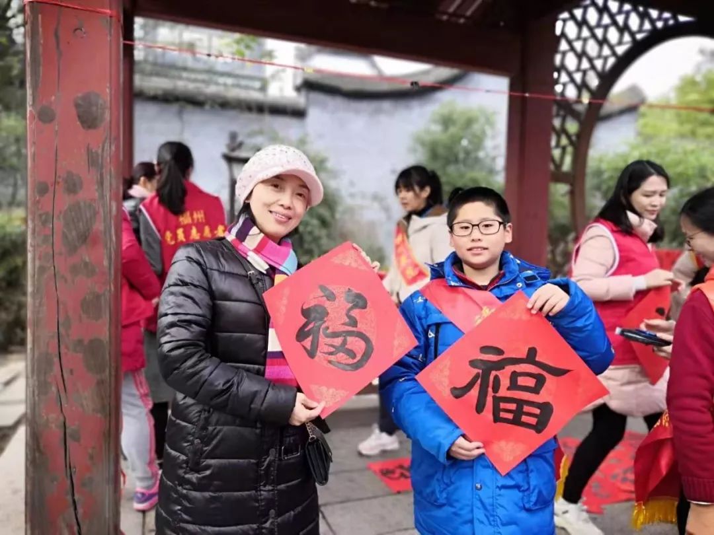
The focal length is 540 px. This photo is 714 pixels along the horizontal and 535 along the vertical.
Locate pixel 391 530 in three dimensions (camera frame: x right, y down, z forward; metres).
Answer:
(0.18, 1.38, 2.82)

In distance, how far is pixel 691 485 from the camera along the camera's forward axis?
162cm

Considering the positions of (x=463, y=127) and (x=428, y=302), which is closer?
(x=428, y=302)

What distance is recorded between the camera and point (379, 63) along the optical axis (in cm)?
1268

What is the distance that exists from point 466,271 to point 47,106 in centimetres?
155

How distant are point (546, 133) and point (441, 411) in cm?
367

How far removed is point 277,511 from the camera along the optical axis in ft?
5.19

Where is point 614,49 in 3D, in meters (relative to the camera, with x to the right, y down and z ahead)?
(2.37, -2.01, 4.93)

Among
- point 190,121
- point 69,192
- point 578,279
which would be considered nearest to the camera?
point 69,192

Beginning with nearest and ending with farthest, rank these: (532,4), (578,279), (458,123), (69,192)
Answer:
1. (69,192)
2. (578,279)
3. (532,4)
4. (458,123)

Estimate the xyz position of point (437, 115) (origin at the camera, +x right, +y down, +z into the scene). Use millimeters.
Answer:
(1738, -3297, 11609)

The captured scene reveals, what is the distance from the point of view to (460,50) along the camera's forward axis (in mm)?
4305

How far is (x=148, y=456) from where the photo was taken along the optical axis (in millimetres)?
2938

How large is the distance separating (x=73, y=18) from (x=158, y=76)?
791cm

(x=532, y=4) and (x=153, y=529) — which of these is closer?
(x=153, y=529)

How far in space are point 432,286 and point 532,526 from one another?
0.80 metres

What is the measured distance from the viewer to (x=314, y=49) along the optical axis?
1146 centimetres

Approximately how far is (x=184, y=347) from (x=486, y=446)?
0.91 meters

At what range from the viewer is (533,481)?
5.45 ft

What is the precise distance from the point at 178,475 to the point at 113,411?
60 cm

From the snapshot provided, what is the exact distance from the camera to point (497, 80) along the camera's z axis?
42.1ft

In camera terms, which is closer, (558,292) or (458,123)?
(558,292)

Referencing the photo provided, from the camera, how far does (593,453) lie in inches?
106
